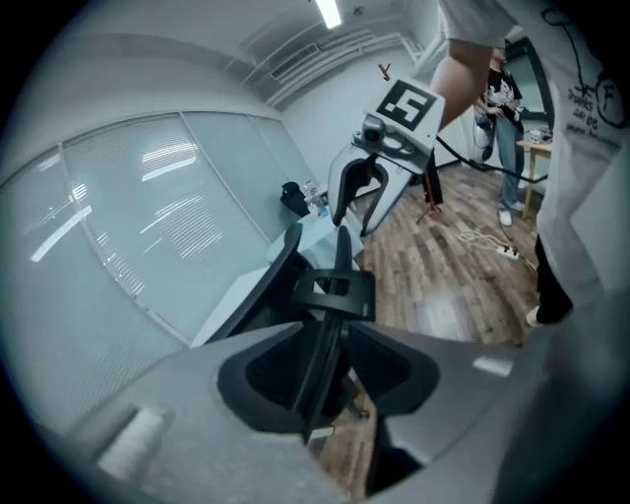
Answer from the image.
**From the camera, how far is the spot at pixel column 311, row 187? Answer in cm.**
Close to 219.7 centimetres.

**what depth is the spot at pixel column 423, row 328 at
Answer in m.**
Somewhere near 0.832 metres.

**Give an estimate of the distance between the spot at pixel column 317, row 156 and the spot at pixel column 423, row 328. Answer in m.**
3.409 metres

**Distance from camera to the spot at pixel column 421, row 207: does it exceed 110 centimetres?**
Yep

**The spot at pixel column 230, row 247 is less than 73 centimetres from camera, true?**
Nope

